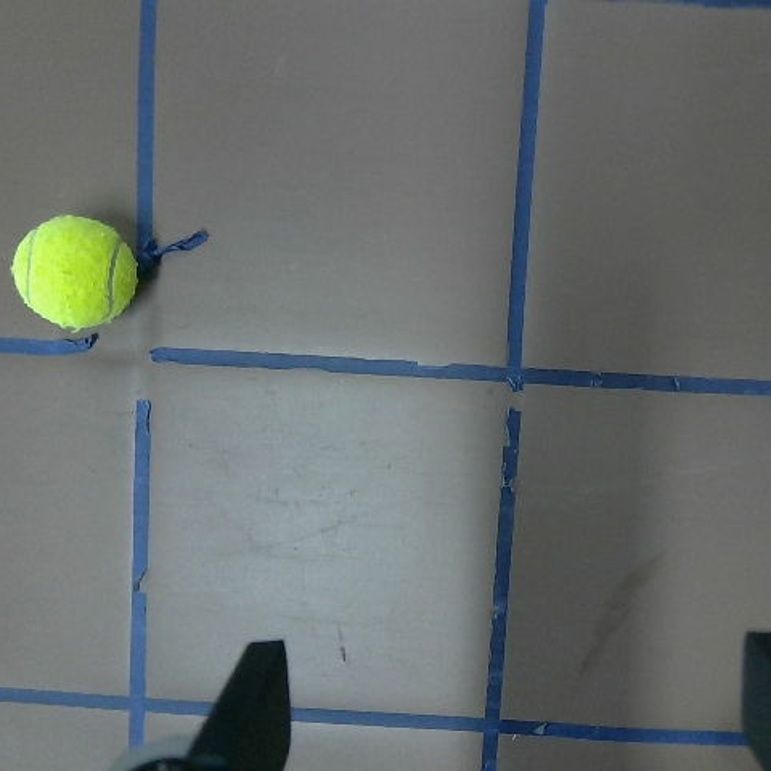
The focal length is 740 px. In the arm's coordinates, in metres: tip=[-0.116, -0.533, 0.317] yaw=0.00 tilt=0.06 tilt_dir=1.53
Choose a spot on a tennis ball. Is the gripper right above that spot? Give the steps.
Tennis ball: pixel (74, 269)
Going straight down, the gripper lands at: (475, 450)
Offset right in the image ≈ -0.223 m
Offset up in the image ≈ 0.116 m
Image right, in the arm's axes = (cos(yaw), sin(yaw)) = (cos(0.00), sin(0.00)) = (1.000, 0.000)
Image up, in the arm's axes = (-sin(yaw), cos(yaw)) = (0.000, 1.000)
Move = offset right × image right + offset up × image up = -0.223 × (1.000, 0.000) + 0.116 × (0.000, 1.000) = (-0.223, 0.116) m
Goal = tip + move = (-0.116, -0.533) + (-0.223, 0.116) = (-0.339, -0.417) m
Length of the move = √((-0.223)² + 0.116²) = 0.251 m
Lined up (within 0.02 m)? 0.251 ≥ 0.02, so no
